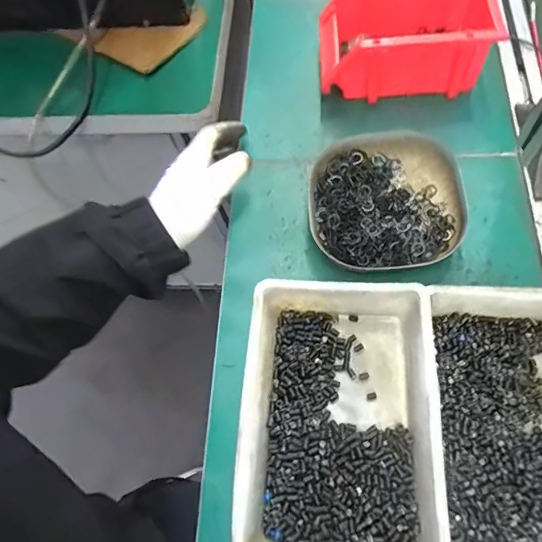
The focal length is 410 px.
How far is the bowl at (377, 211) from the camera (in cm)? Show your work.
Edge pixels: (307, 202), (466, 203)
Physical size ~ 15.6 cm
Size in pixels = sqrt((466 - 307)**2 + (203 - 202)**2) = 159 px
Distance = focal length * physical size / size in pixels = 410 * 15.6 / 159 = 40.2 cm
